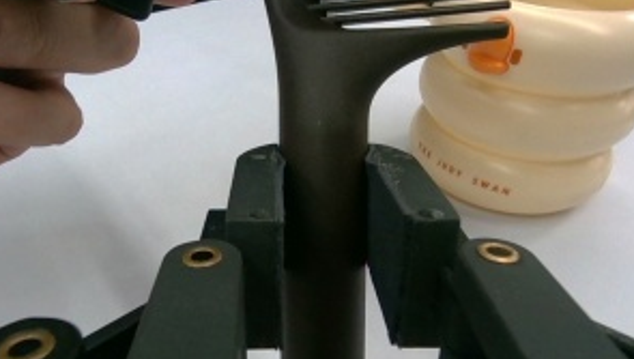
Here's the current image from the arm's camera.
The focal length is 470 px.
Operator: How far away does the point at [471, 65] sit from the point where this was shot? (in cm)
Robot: 20.6
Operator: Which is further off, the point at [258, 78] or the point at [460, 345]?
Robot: point at [258, 78]
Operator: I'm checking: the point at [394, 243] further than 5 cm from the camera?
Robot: yes
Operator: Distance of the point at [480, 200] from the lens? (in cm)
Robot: 23.8
